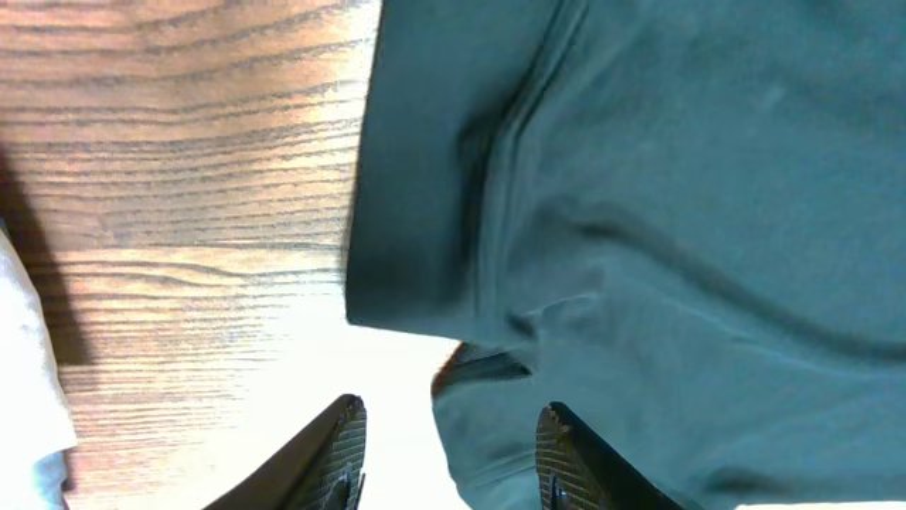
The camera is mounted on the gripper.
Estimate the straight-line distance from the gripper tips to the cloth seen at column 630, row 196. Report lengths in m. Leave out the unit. 0.139
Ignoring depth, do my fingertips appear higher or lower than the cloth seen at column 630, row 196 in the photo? lower
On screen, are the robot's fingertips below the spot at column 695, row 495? no
